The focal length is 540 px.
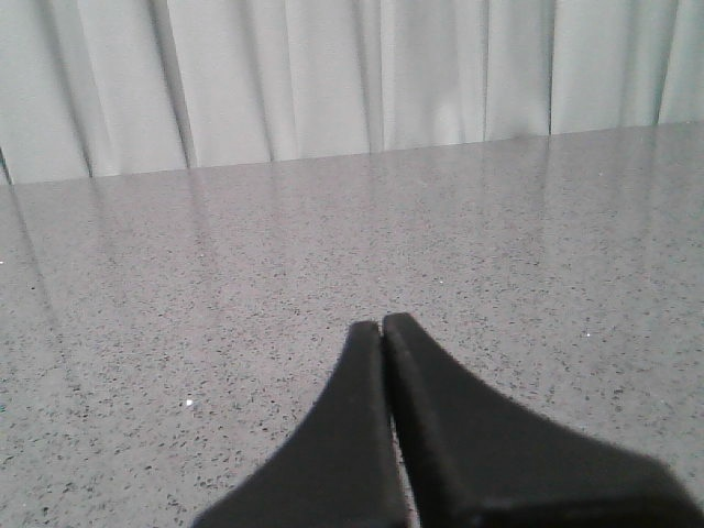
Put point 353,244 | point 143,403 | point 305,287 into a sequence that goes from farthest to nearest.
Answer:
point 353,244 > point 305,287 > point 143,403

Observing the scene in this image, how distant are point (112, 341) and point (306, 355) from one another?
0.126 metres

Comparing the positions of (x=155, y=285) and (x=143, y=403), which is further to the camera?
(x=155, y=285)

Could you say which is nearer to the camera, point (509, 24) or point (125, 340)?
point (125, 340)

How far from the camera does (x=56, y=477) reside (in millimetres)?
239

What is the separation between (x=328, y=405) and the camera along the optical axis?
0.078 m

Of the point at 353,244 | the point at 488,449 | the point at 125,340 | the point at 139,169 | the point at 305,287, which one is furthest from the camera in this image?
the point at 139,169

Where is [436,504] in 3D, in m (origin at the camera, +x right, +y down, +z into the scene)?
(0.013, 0.035, 0.070)

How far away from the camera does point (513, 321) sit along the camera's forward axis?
0.324 meters

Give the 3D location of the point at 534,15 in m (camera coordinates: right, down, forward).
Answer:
(0.249, -0.282, 0.695)

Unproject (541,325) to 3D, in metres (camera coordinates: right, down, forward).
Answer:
(0.119, 0.051, 0.319)

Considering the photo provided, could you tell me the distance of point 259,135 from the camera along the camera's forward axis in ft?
2.360

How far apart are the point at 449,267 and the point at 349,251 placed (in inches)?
3.35

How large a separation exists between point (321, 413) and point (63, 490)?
8.28 inches

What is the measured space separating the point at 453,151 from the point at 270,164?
0.792ft

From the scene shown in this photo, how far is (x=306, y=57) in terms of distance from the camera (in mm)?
682

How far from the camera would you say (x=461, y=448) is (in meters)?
0.063

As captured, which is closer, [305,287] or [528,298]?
[528,298]

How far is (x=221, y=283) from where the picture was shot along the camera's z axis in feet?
1.324

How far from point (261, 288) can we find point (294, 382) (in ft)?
0.380

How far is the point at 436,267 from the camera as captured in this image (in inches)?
15.76

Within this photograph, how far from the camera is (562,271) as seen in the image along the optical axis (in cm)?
38.0

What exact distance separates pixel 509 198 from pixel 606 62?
32.5cm
